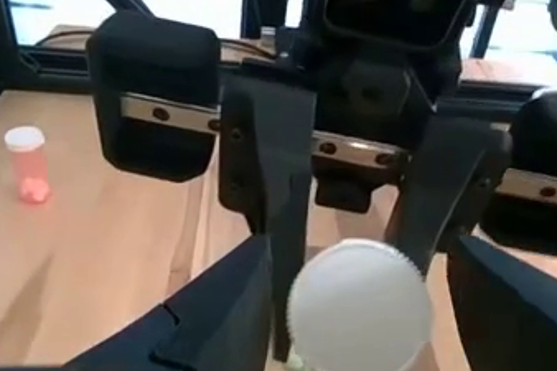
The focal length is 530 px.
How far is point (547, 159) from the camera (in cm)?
18.6
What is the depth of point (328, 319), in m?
0.097
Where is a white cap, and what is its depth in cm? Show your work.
Position in the image: (361, 305)
Endpoints: (289, 313), (430, 313)
Size in pixels = 430 − 289 = 141 px
Real size ≈ 2.6 cm
Distance from the camera = focal length × real size / size in pixels = 530 × 2.6 / 141 = 9.8 cm
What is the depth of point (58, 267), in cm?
39.1
